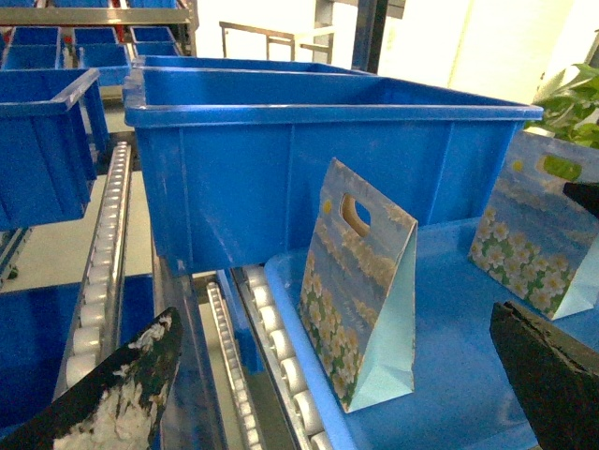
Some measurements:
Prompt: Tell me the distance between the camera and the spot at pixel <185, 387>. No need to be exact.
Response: 27cm

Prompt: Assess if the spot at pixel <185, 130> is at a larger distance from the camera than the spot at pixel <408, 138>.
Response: no

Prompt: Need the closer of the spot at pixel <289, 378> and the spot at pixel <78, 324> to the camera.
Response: the spot at pixel <289, 378>

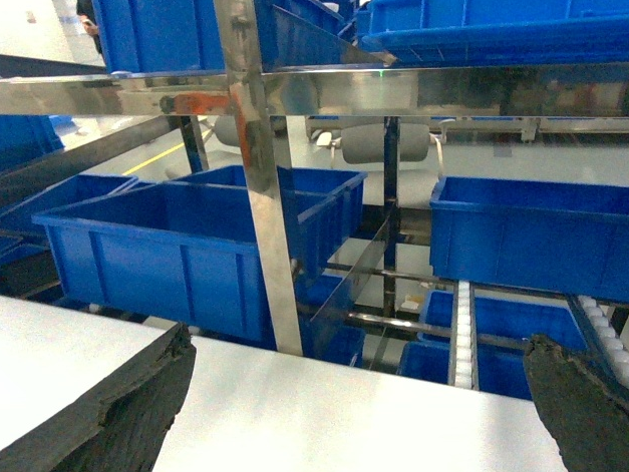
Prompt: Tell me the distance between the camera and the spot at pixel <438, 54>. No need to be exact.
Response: 31cm

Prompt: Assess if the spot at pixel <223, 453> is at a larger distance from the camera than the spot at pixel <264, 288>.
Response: no

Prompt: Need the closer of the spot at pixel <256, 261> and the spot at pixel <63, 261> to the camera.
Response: the spot at pixel <256, 261>

